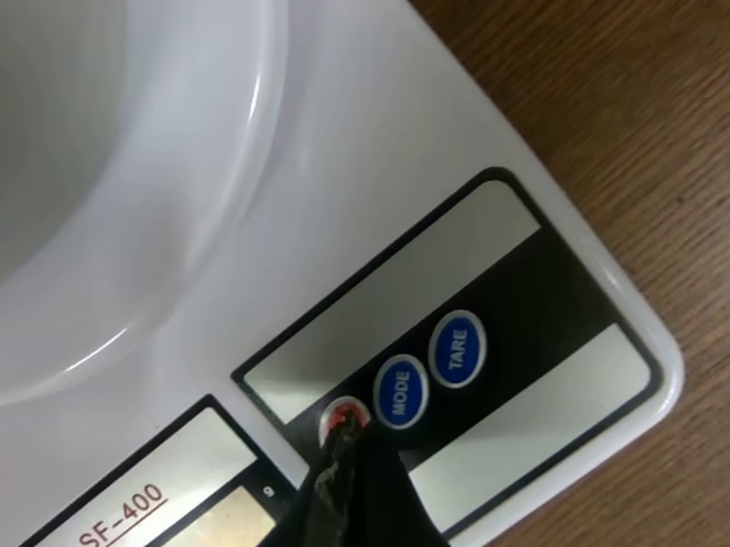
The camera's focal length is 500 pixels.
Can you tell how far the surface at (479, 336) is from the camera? 9.7 centimetres, roughly.
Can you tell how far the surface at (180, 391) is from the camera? 10.2 centimetres, roughly.
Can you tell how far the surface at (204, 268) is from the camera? 9.3 centimetres, roughly.
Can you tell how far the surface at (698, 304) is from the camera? 10.9 centimetres, roughly.
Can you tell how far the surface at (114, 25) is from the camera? 8.4 centimetres, roughly.
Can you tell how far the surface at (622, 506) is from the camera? 11.3 centimetres, roughly.
